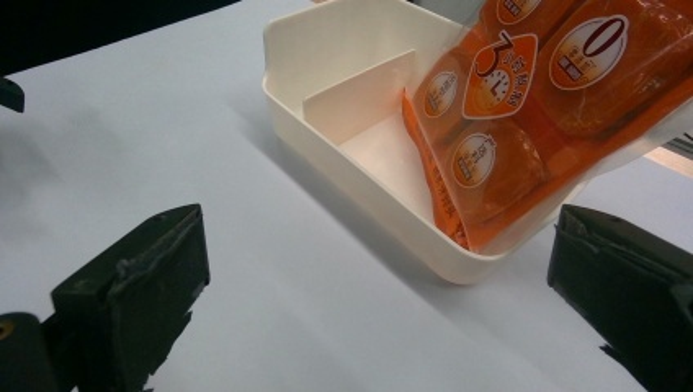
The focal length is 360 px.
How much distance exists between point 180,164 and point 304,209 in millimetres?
118

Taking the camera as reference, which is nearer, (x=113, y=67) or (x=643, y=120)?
(x=643, y=120)

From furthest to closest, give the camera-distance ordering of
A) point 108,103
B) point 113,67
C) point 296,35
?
point 113,67 → point 108,103 → point 296,35

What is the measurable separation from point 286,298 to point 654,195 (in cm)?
30.9

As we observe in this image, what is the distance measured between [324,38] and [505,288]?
0.246m

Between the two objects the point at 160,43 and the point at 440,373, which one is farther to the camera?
the point at 160,43

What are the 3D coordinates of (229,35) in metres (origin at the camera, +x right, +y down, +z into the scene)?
(-0.145, -0.200, 0.440)

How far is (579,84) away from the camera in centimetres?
17.5

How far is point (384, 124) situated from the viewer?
333 millimetres

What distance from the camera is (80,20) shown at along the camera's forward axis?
0.865m

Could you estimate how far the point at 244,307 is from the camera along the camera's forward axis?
0.735ft

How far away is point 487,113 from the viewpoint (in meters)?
0.222

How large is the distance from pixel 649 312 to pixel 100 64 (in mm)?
492

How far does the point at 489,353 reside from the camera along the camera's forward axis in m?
0.209

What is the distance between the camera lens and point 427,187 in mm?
288

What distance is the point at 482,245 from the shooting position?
0.722ft

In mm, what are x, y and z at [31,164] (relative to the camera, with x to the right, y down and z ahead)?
(-263, -26, 296)

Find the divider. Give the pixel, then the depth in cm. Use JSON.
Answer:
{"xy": [360, 102], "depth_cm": 29.7}
